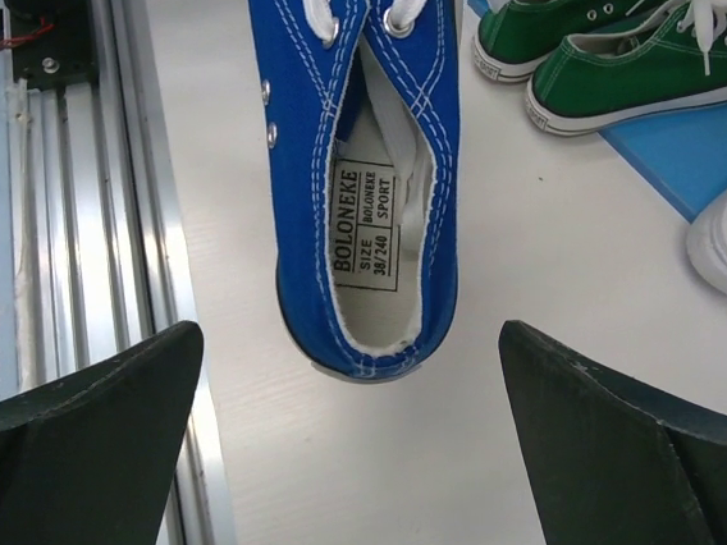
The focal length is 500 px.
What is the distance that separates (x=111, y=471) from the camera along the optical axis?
95 mm

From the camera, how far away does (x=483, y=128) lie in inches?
16.96

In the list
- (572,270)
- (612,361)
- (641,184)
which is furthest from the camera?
(641,184)

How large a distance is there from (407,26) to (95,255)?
1.091ft

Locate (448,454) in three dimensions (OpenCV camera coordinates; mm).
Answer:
(58, 123, 339)

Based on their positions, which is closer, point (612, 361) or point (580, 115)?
point (612, 361)

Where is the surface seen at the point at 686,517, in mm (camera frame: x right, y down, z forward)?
(43, 33, 67)

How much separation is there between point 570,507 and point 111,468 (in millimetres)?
92

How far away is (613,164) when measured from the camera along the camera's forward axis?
0.42 meters

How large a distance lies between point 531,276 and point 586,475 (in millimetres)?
303

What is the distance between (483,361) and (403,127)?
9.74 inches

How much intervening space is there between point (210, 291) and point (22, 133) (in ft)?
0.73

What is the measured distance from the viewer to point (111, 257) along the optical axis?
385 mm

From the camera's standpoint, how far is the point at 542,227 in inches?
15.70

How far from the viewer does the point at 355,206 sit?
0.516ft

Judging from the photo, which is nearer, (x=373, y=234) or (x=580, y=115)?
(x=373, y=234)

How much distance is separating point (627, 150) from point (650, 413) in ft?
1.30

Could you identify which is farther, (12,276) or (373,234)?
(12,276)

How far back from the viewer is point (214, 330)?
0.37 metres

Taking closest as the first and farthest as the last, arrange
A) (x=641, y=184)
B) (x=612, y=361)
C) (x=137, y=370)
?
(x=137, y=370) < (x=612, y=361) < (x=641, y=184)

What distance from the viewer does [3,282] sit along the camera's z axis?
1.230 ft

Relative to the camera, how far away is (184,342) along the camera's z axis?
0.13 m

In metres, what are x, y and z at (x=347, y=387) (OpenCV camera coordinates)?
(-0.011, 0.081, 0.354)
